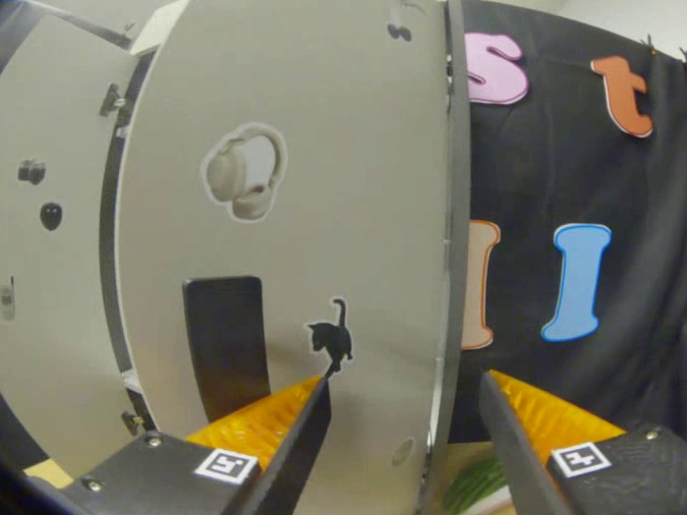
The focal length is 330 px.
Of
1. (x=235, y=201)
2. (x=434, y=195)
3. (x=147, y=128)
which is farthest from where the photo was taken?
(x=434, y=195)

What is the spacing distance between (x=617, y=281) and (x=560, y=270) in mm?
172

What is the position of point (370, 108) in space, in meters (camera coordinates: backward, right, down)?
(-0.232, 0.018, -0.133)

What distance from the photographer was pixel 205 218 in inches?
6.34

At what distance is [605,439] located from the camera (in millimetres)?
56

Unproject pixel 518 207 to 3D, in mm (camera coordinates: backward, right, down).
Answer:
(-586, 353, -116)

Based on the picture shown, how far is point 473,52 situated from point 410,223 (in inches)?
24.49

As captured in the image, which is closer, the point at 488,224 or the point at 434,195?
the point at 434,195

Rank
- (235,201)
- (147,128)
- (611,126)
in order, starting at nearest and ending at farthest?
(147,128)
(235,201)
(611,126)

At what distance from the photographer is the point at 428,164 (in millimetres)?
278

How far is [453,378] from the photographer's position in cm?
29.1

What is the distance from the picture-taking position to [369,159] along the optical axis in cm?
24.0

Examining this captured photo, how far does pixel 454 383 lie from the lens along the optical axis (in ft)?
0.955

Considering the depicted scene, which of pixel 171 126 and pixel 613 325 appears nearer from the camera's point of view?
pixel 171 126

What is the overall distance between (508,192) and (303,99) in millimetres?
534

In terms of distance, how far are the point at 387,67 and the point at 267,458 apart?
306 mm

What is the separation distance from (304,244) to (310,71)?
0.137 metres

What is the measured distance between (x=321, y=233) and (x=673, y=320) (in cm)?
94.7

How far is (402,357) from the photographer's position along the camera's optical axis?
0.279m

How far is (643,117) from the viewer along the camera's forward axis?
488 millimetres

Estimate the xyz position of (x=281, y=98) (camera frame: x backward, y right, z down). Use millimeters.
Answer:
(-184, -44, -113)

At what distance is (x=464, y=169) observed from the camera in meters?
0.279
